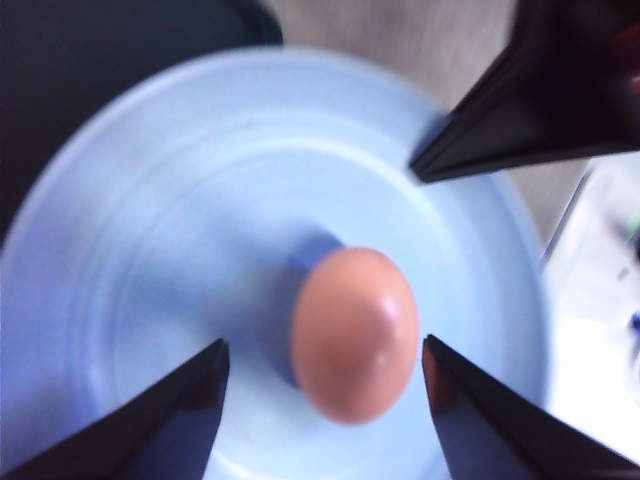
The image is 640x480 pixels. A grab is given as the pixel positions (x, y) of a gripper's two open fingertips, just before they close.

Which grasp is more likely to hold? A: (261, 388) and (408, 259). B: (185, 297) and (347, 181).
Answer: A

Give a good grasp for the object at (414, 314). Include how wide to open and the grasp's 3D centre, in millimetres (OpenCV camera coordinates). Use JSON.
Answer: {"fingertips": [[263, 323], [421, 331]], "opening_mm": 69, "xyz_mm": [5, 37, 191]}

